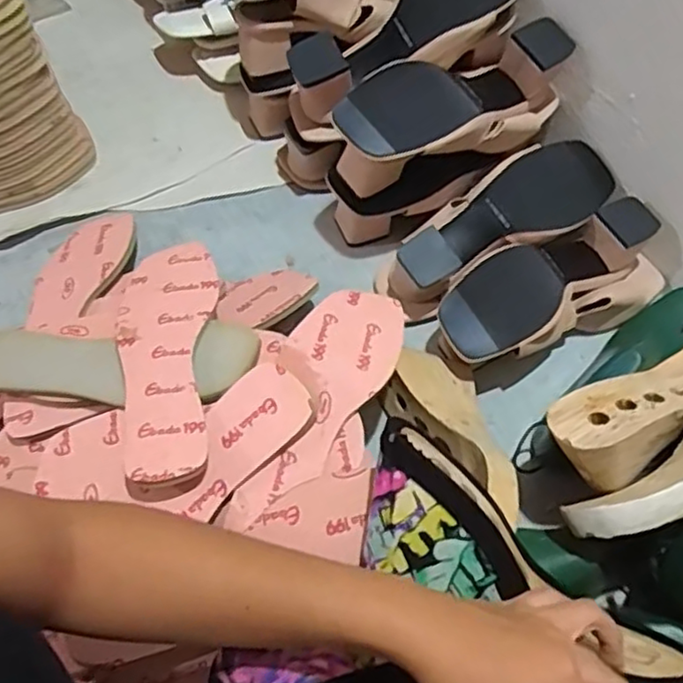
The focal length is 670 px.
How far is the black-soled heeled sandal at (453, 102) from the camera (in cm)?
61.8
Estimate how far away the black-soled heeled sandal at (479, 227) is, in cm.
66.1
